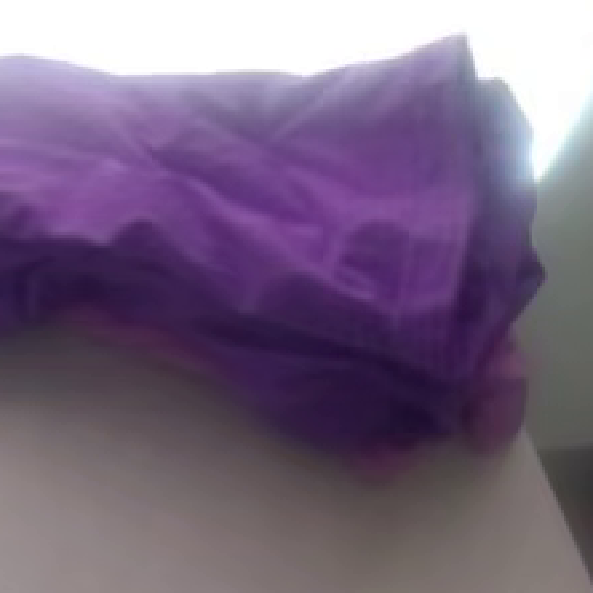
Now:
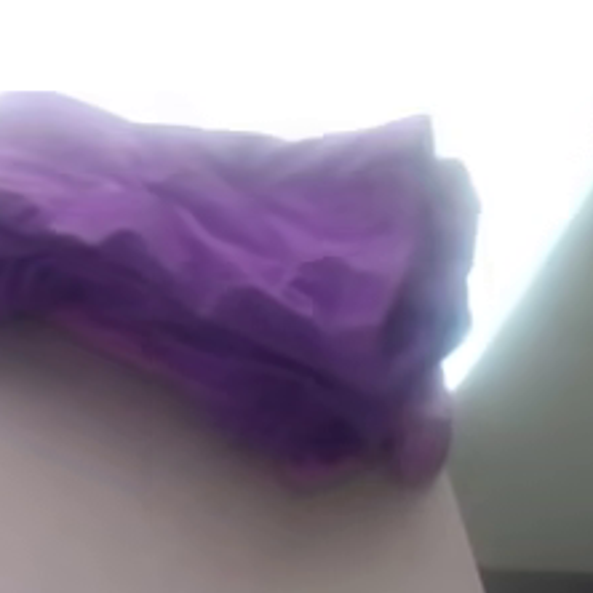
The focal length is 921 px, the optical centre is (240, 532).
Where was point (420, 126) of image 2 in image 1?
[456, 49]
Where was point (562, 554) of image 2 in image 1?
out of view
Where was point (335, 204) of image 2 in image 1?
[371, 151]
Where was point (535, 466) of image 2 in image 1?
[574, 345]
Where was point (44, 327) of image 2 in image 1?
[58, 329]
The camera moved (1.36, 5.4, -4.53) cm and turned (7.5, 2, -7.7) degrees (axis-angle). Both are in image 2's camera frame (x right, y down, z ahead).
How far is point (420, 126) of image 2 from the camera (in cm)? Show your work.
In image 1: (456, 49)
Lens distortion: too large to triangulate
Estimated depth ≈ 40.5 cm
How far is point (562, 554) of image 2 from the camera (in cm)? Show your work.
In image 1: out of view, so can't triangulate
Estimated depth ≈ 141.8 cm
